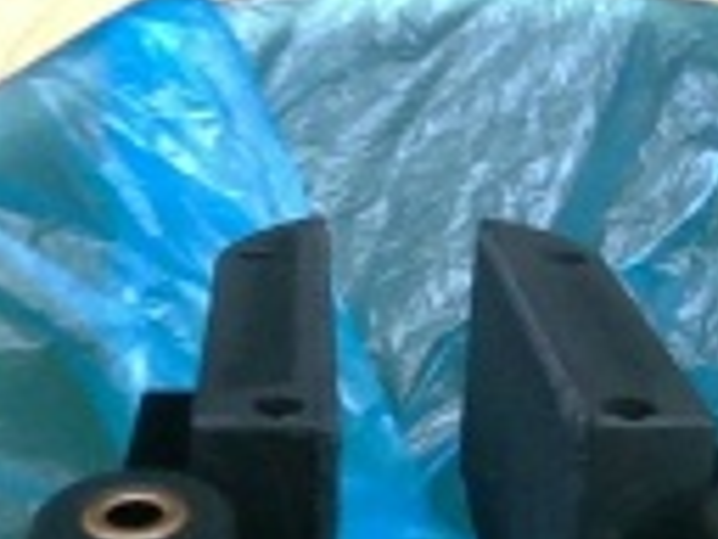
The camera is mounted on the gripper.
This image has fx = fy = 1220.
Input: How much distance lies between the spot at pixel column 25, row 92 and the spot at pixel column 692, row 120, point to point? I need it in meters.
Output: 0.094 m
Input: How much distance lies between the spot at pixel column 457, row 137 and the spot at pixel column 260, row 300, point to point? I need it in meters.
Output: 0.091 m
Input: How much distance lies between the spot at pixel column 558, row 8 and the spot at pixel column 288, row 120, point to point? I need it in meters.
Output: 0.045 m
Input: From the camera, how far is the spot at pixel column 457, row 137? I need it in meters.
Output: 0.177 m
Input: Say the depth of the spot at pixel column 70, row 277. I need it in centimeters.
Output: 15.1 cm
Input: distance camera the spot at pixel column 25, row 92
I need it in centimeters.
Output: 16.9 cm
